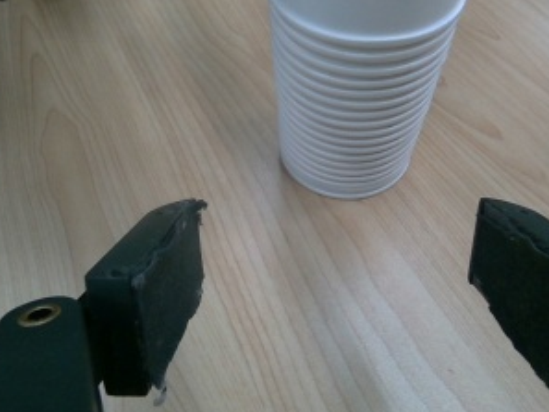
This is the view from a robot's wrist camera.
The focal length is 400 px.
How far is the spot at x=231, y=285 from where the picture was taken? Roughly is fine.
Somewhere near 186 millimeters.
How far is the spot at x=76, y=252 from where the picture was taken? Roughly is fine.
Somewhere near 201 millimeters.
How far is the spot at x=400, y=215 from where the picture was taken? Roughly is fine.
Somewhere near 199 millimeters.
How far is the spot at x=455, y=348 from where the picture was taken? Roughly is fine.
Somewhere near 164 millimeters.
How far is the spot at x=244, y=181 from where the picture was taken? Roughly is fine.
Somewhere near 216 millimeters.
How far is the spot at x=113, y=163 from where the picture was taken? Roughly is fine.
Somewhere near 228 millimeters.
